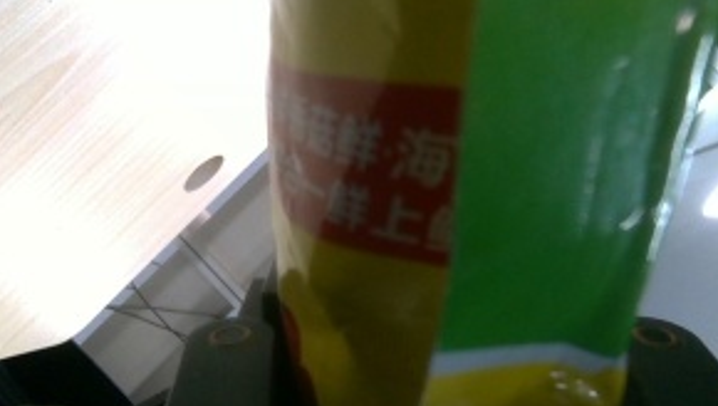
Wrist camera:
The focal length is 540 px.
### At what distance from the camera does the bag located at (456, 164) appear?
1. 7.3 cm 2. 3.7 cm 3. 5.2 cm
3.

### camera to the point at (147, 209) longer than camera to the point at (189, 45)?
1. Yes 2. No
1.

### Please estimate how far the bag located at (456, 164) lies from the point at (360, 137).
1.0 cm

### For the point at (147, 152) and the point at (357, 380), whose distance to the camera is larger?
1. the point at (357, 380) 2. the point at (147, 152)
2.

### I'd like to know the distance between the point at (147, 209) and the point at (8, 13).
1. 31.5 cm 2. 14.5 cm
1.

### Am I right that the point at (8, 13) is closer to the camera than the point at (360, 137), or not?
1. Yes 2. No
2.

